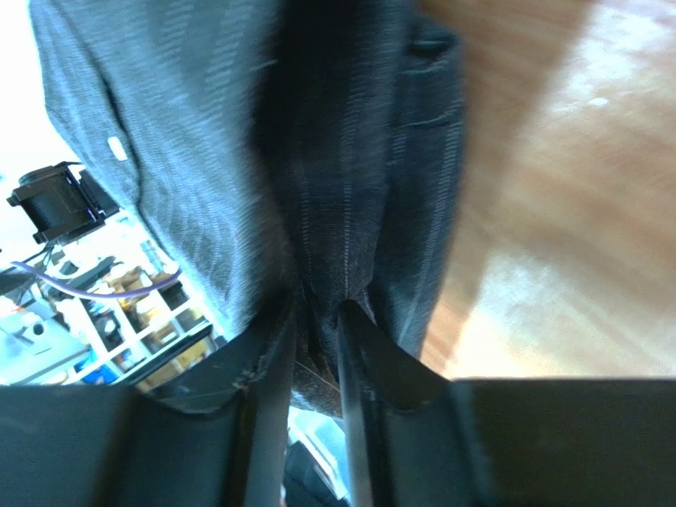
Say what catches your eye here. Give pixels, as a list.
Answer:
- pinstriped cloth [189, 127]

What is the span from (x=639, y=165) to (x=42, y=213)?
570mm

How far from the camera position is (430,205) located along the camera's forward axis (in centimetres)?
12.1

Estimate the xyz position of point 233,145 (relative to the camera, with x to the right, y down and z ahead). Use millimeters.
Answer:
(-26, -27, 112)

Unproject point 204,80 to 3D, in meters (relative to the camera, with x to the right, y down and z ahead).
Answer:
(-0.032, -0.042, 0.107)

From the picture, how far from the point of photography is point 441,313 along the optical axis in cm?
15.9

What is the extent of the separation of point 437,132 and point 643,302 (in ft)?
0.181

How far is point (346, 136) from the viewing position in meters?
0.112

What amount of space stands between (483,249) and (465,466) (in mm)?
97

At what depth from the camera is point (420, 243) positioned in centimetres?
13.0

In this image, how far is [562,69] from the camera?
3.08 inches

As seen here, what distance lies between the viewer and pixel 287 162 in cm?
12.2

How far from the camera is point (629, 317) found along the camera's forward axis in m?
0.096

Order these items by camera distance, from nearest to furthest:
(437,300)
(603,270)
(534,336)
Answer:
(603,270) → (534,336) → (437,300)

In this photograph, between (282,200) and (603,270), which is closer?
(603,270)

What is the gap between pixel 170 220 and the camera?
0.674 ft

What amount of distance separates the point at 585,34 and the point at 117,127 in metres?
0.189

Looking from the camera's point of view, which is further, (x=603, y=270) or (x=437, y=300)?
(x=437, y=300)
